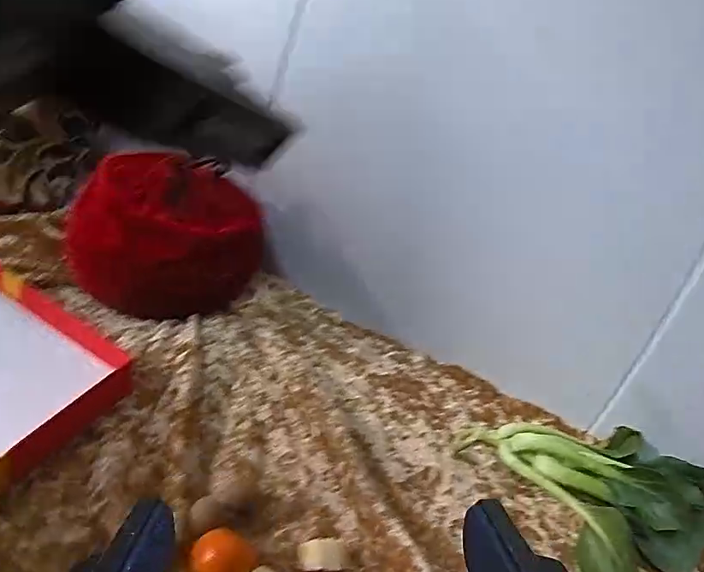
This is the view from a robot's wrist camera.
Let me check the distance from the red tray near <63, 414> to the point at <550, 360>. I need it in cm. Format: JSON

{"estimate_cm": 37.9}

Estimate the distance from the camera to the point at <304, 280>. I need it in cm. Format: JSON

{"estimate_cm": 51.2}

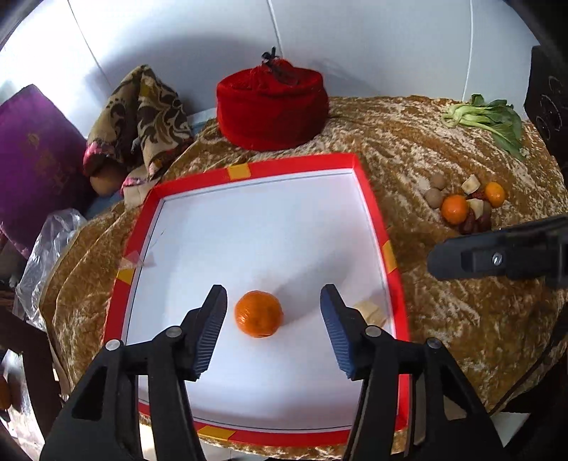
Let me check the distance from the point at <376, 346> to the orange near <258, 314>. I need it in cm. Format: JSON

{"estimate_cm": 9.2}

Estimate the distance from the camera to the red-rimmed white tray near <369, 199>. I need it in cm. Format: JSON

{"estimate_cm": 19.5}

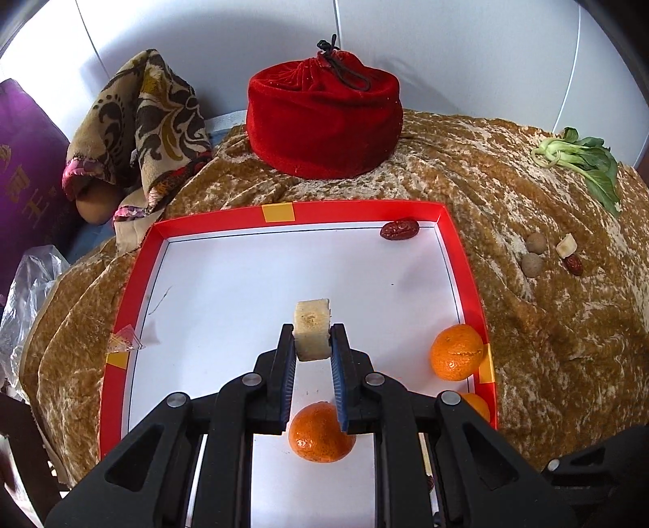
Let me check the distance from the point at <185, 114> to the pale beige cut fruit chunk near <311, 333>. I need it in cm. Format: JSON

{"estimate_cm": 32.7}

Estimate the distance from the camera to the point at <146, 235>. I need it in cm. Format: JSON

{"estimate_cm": 19.6}

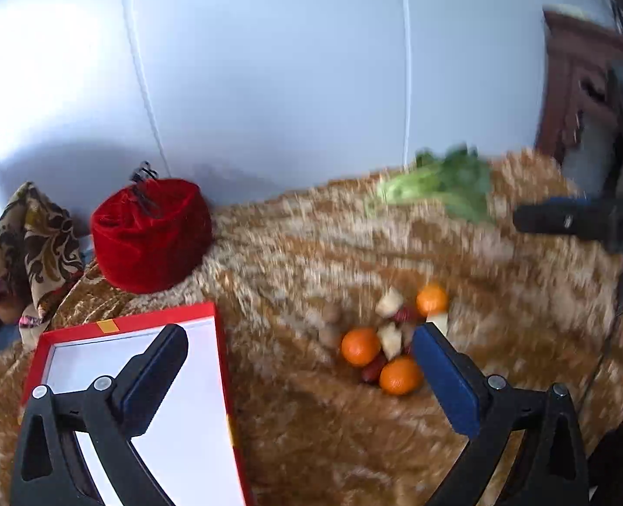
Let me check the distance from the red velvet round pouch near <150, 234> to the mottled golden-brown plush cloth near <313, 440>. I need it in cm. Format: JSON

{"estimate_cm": 26.0}

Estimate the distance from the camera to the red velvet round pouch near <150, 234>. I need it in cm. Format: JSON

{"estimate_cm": 25.6}

